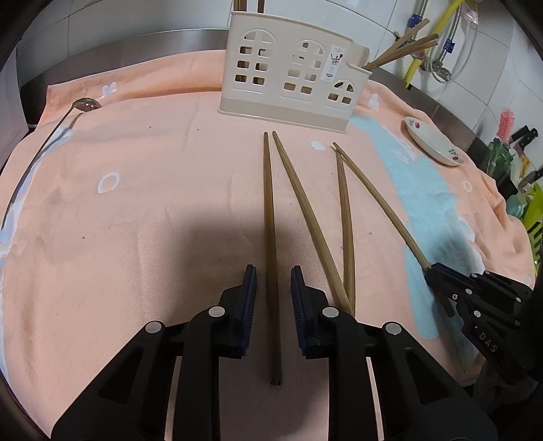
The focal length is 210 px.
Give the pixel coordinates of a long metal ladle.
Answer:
(51,136)

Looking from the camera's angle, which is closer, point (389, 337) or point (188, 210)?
point (389, 337)

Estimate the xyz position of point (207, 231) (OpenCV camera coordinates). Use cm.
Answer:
(-4.6, 0.8, 13.8)

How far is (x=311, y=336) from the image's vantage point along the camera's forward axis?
0.221 feet

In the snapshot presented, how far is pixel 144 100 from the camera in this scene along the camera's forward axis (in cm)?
24.0

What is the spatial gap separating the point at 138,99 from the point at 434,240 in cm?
45.5

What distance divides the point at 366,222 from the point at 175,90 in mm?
334

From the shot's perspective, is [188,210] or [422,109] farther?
[422,109]

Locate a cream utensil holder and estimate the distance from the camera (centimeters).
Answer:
[292, 88], 22.5 centimeters

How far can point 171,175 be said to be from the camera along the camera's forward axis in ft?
0.53

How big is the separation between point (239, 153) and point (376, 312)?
7.26 inches

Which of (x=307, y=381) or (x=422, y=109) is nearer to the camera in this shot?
(x=307, y=381)

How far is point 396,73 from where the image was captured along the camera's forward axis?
0.37 m

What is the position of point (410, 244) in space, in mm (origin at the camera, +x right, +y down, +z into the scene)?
(135, 24, 173)

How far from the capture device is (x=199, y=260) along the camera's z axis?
4.91 inches

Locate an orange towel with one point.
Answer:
[153, 210]

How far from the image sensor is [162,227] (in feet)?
0.43

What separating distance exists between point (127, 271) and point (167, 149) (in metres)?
0.13

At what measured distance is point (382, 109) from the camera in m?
0.41

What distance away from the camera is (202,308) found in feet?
0.35
